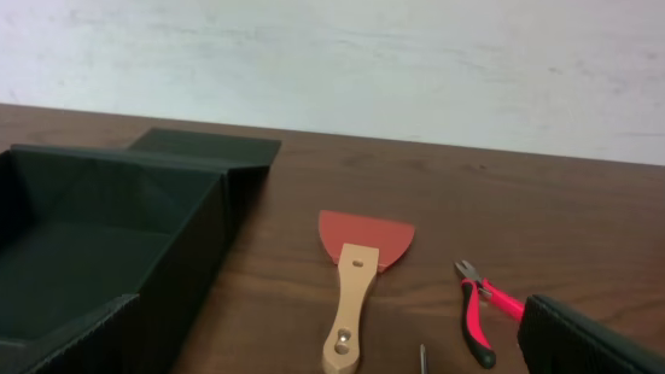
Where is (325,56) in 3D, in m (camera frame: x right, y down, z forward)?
(-0.010, -0.184, 0.547)

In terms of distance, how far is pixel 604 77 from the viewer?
549mm

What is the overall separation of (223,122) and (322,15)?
0.222m

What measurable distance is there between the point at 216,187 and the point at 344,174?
22.2 cm

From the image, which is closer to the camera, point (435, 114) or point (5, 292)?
point (5, 292)

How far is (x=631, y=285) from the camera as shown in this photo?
14.51 inches

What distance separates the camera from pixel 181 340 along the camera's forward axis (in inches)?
10.92

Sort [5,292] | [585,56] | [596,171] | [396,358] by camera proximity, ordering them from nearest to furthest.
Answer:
[396,358] → [5,292] → [585,56] → [596,171]

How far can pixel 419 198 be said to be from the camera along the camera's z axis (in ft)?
1.556

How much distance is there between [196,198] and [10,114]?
17.94 inches

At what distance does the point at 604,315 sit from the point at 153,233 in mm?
413

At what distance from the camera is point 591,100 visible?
566mm

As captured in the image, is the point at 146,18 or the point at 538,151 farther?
the point at 538,151

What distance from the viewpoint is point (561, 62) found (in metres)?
0.542

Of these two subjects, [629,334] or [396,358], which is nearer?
[396,358]

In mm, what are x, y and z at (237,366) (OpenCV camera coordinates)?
(-66, 123, 269)

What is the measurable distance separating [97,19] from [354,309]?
54.0 cm

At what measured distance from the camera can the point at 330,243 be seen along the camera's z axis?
36.9cm

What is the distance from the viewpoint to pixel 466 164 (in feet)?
1.843

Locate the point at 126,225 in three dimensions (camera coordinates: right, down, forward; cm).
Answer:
(-20.2, 3.7, 38.0)

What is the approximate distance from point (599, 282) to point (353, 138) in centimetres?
36.9

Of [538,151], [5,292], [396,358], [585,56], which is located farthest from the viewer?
[538,151]

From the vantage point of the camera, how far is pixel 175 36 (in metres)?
0.549
